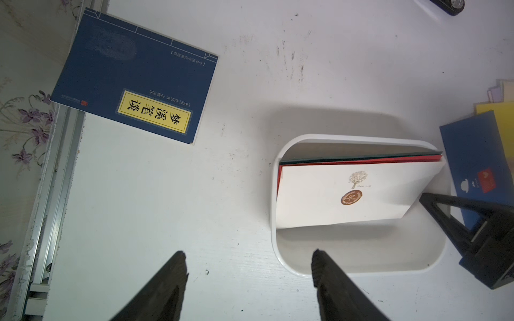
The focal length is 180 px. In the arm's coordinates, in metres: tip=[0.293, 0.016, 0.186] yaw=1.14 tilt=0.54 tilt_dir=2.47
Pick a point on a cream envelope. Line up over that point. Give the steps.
Cream envelope: pixel (347, 199)
Spot straight below the gripper: (238, 200)
Gap right in the image ≈ 0.143 m
Gap up in the image ≈ 0.005 m
Image right, in the arm's axes = (cos(yaw), sin(yaw)) = (cos(1.14), sin(1.14)) = (0.418, 0.909)
Image up, in the arm's axes = (-sin(yaw), cos(yaw)) = (-0.909, 0.418)
Move = gap right × image right + gap up × image up = 0.143 × (0.418, 0.909) + 0.005 × (-0.909, 0.418) = (0.055, 0.132) m
Target = tip + move = (0.293, 0.016) + (0.055, 0.132) = (0.348, 0.148) m
Distance to move = √(0.055² + 0.132²) = 0.143 m
Lined up to begin with (within 0.02 m)? 0.143 ≥ 0.02, so no
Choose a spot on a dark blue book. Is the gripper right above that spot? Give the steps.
Dark blue book: pixel (134, 80)
Spot straight below the gripper: (238, 200)
Gap right in the image ≈ -0.144 m
Gap up in the image ≈ 0.160 m
Image right, in the arm's axes = (cos(yaw), sin(yaw)) = (cos(1.14), sin(1.14)) = (0.418, 0.909)
Image up, in the arm's axes = (-sin(yaw), cos(yaw)) = (-0.909, 0.418)
Move = gap right × image right + gap up × image up = -0.144 × (0.418, 0.909) + 0.160 × (-0.909, 0.418) = (-0.206, -0.064) m
Target = tip + move = (0.293, 0.016) + (-0.206, -0.064) = (0.087, -0.048) m
Distance to move = √((-0.206)² + (-0.064)²) = 0.216 m
Lined up (within 0.02 m)? 0.216 ≥ 0.02, so no
